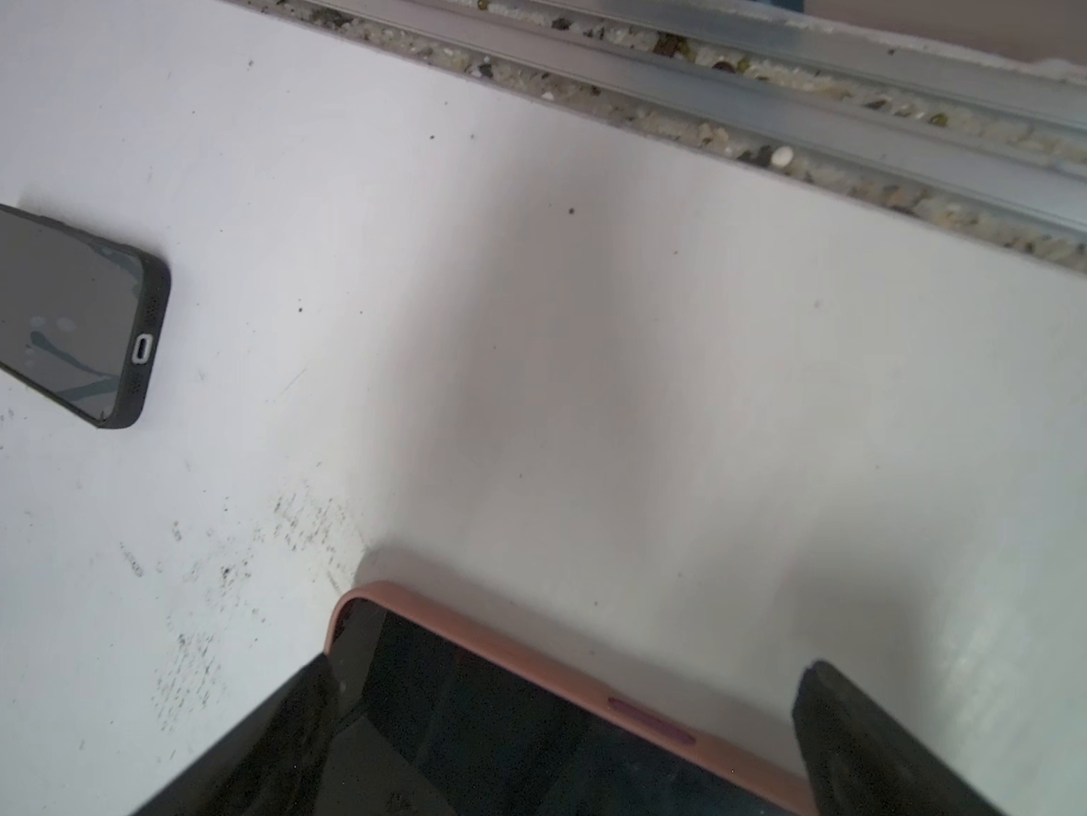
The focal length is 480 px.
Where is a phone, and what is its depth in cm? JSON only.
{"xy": [65, 303], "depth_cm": 21.6}
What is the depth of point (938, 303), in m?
0.102
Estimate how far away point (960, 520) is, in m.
0.098
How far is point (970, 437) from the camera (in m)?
0.098
